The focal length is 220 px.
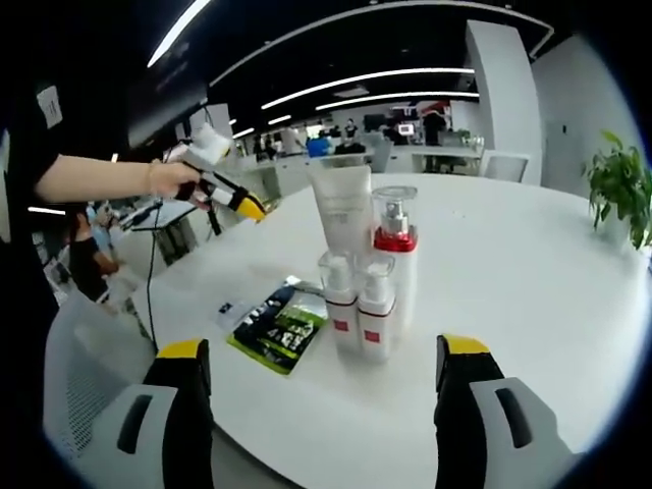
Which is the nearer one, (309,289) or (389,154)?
(309,289)

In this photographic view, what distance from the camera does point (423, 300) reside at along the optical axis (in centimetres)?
27.3

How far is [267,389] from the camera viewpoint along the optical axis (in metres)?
0.193

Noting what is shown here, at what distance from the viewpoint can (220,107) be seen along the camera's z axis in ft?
12.385

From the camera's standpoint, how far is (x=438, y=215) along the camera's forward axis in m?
0.510

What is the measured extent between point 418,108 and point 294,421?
5.453m

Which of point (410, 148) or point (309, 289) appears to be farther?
point (410, 148)

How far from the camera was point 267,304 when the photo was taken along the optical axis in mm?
323

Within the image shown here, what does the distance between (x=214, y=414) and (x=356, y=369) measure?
0.557ft

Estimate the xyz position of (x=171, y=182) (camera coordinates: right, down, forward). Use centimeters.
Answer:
(-26.4, -11.0, 29.9)

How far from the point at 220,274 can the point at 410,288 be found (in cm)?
39.6

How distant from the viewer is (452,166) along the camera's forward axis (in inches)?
103.59

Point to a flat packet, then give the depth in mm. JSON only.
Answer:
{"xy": [277, 328], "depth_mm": 273}

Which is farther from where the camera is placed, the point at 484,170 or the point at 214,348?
the point at 484,170

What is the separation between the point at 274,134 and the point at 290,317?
5595mm

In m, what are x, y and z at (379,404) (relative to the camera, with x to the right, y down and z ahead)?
(0.054, 0.152, 0.160)

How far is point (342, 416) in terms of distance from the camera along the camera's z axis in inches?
6.15

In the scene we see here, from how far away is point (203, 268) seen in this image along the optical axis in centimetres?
48.2
